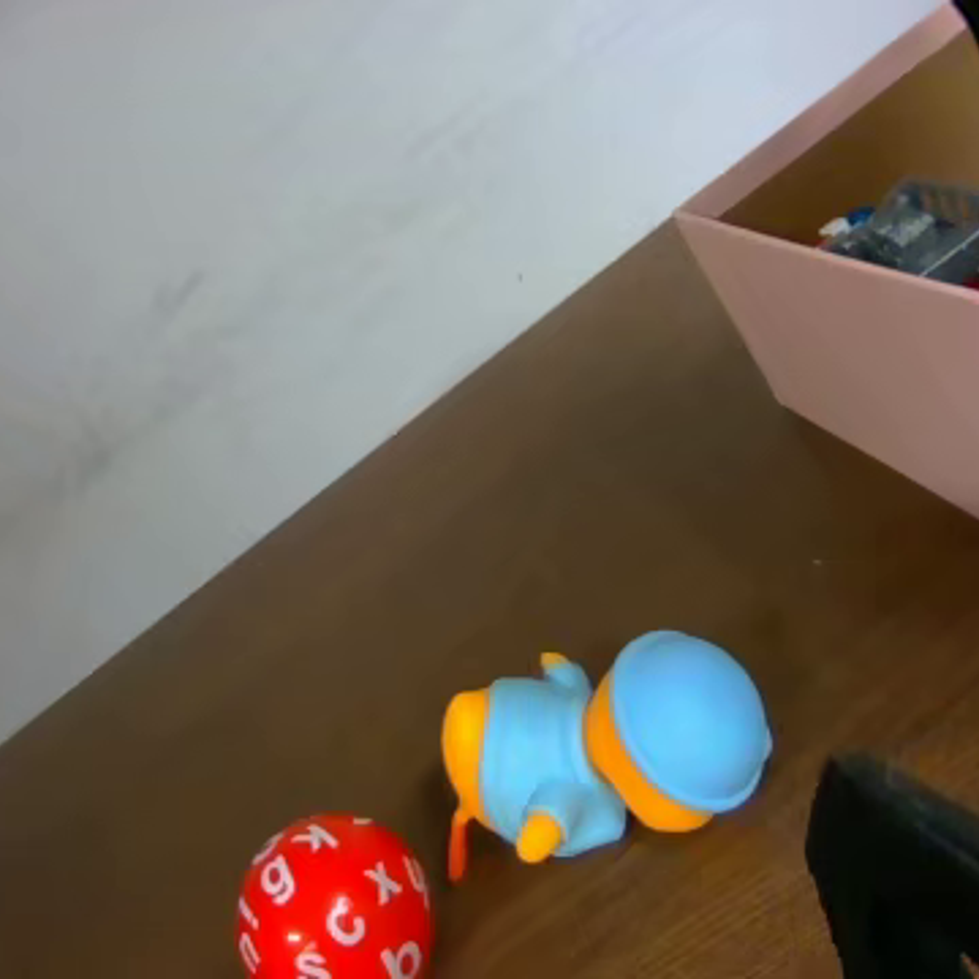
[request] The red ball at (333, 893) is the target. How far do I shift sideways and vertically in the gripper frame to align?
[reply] Left: 1.9 centimetres and down: 15.3 centimetres.
